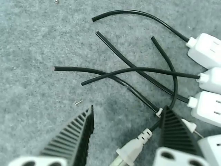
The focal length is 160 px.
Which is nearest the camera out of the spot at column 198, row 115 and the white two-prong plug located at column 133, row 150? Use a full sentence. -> Measured from the camera, the closer of the spot at column 198, row 115 and the white two-prong plug located at column 133, row 150 is the white two-prong plug located at column 133, row 150.
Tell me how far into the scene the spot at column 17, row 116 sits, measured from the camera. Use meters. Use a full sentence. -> In camera coordinates, the spot at column 17, row 116 has a depth of 0.140 metres.
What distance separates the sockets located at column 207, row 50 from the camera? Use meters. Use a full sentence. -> The range from the camera to the sockets located at column 207, row 50 is 0.153 metres.
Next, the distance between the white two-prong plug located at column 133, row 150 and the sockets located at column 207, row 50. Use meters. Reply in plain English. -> Straight-line distance, the white two-prong plug located at column 133, row 150 to the sockets located at column 207, row 50: 0.118 metres.
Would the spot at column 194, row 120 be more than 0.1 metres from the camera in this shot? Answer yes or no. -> Yes.
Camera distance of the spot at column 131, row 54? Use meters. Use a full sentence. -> From where the picture was taken, the spot at column 131, row 54 is about 0.159 metres away.
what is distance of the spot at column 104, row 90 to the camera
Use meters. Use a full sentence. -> Relative to the camera, the spot at column 104, row 90 sits at a depth of 0.149 metres.
